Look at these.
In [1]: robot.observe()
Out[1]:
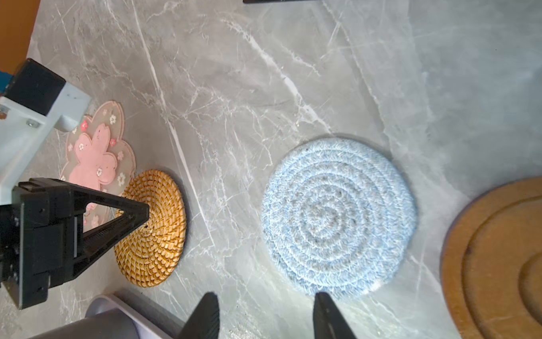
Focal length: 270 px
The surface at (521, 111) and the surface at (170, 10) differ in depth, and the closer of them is the surface at (521, 111).
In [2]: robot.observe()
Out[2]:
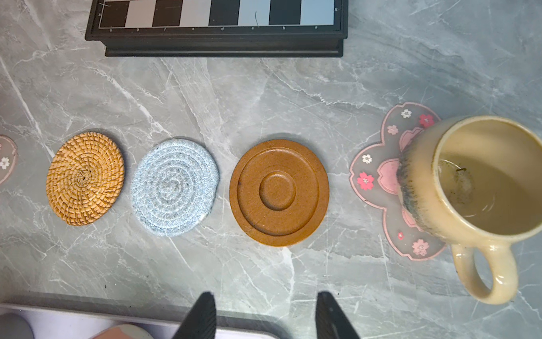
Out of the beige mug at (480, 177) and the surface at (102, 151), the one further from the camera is the surface at (102, 151).
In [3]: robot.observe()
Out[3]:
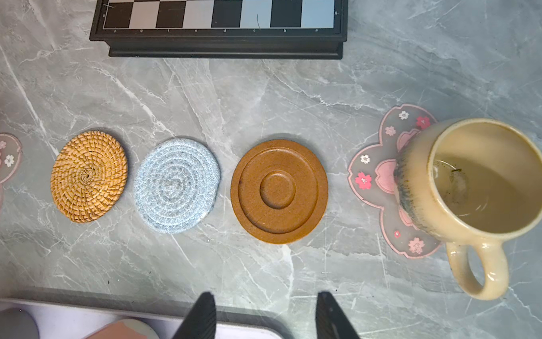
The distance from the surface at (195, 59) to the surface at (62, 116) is 197 mm.
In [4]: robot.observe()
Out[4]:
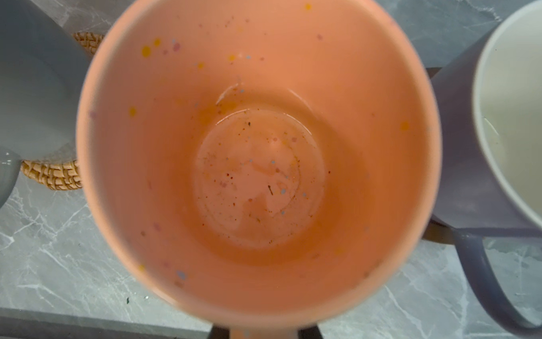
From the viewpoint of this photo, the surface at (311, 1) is 68 mm away.
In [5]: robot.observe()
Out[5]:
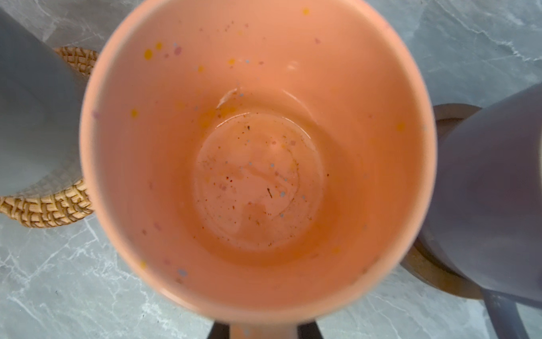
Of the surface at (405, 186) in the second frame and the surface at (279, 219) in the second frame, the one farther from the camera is the surface at (279, 219) in the second frame.
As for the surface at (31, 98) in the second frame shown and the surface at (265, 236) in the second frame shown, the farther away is the surface at (31, 98) in the second frame shown.
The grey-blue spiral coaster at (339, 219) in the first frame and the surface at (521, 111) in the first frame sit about 120 mm from each other.
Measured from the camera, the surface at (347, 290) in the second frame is 284 mm away.
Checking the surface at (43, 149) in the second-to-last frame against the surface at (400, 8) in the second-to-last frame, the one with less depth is the surface at (43, 149) in the second-to-last frame.
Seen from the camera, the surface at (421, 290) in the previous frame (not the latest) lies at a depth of 178 mm.
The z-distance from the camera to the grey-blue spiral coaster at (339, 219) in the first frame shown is 190 mm.
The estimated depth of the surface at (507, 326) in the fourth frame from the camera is 121 mm.
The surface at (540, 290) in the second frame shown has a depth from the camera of 266 mm.
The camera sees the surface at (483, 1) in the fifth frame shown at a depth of 198 mm.
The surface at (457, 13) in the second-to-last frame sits 200 mm from the camera.
